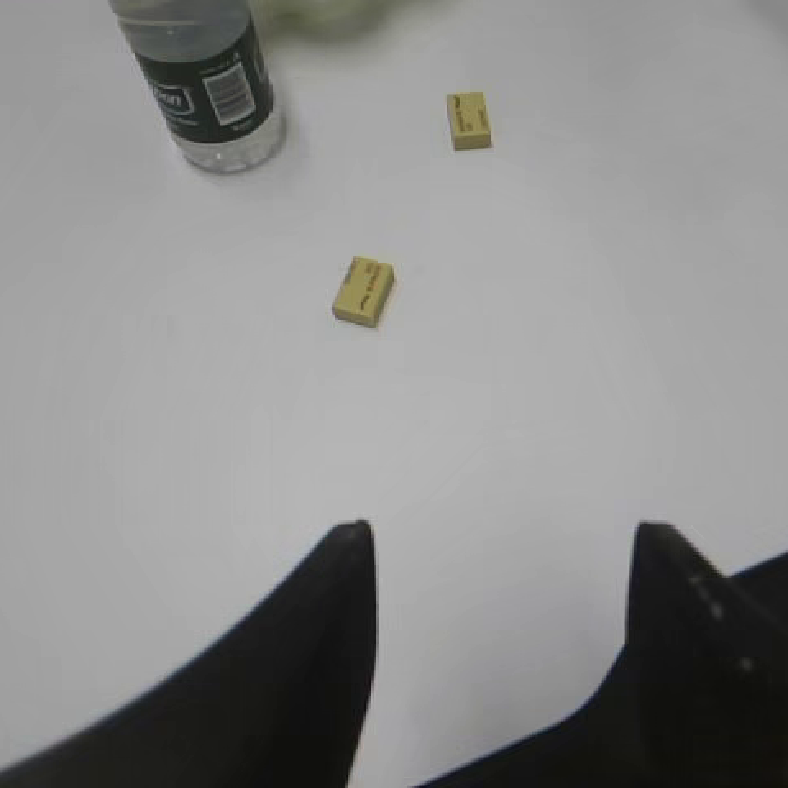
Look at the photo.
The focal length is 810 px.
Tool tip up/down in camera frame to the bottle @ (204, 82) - up
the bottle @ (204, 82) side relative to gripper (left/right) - left
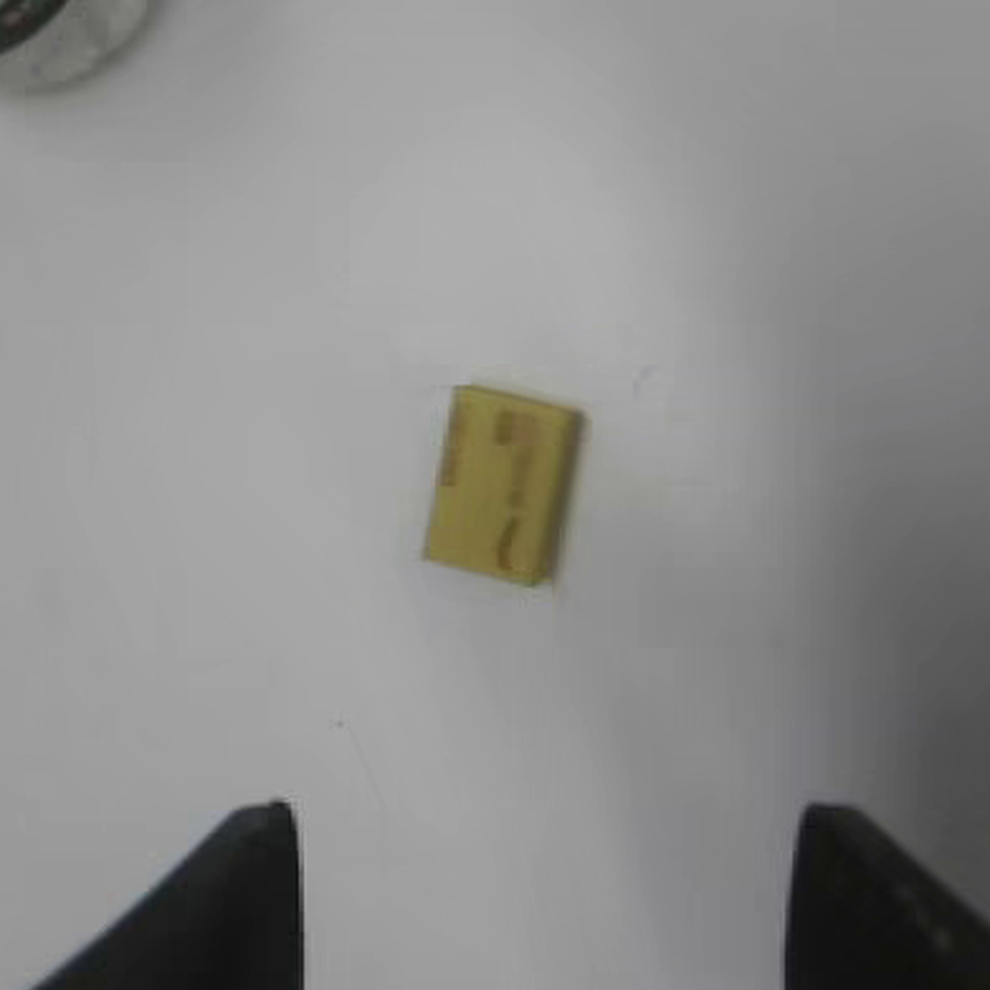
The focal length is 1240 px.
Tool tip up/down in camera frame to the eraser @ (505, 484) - up
